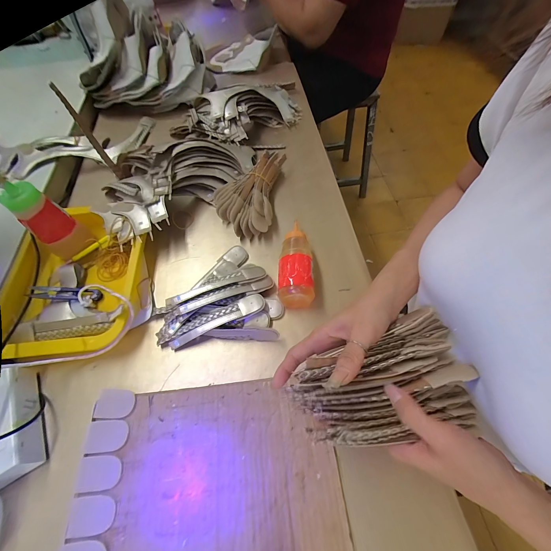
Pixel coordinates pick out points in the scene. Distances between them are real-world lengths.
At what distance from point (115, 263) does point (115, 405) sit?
221mm

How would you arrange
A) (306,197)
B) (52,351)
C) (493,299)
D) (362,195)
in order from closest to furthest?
(493,299)
(52,351)
(306,197)
(362,195)

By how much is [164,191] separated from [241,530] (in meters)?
0.454

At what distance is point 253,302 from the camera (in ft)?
1.264

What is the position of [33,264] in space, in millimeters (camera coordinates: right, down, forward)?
(-392, -18, 445)

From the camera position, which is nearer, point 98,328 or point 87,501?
point 87,501

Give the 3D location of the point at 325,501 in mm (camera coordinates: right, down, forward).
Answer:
(53, 236, 286)

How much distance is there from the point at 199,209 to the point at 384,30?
0.892m

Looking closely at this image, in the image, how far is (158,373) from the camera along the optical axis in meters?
0.366

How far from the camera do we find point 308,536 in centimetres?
27.3

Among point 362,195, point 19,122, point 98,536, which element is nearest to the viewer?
point 98,536

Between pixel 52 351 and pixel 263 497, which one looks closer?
pixel 263 497

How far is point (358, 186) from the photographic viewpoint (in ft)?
4.760

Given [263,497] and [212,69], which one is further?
[212,69]

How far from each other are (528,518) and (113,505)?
0.371 m

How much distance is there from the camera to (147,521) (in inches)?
11.17

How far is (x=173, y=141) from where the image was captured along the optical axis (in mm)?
638

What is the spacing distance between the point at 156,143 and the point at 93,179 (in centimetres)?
16.5

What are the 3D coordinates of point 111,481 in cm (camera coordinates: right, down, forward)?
(-17.9, 22.6, 30.1)

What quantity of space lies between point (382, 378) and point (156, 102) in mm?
763

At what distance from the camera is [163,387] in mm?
355

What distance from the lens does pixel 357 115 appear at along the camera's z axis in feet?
4.538

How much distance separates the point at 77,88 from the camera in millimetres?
687
